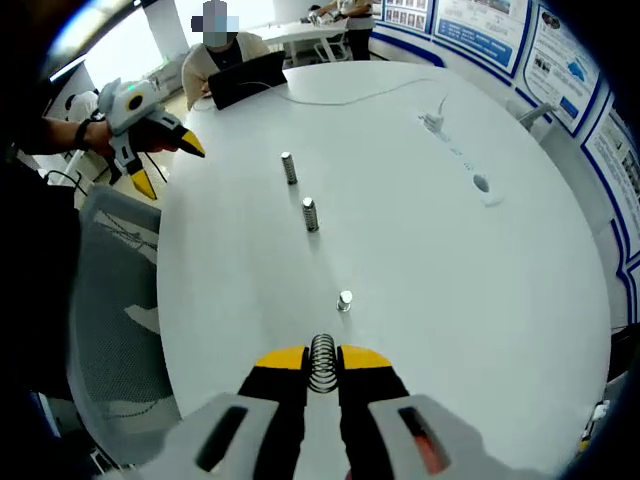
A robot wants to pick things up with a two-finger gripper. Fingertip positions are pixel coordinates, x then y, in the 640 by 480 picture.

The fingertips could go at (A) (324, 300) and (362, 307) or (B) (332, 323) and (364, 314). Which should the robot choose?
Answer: A

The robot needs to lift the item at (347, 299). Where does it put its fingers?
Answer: [[329, 299], [357, 307]]

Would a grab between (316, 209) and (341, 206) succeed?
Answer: No

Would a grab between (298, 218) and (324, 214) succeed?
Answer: Yes

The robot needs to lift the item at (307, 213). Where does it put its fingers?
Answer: [[295, 214], [328, 219]]

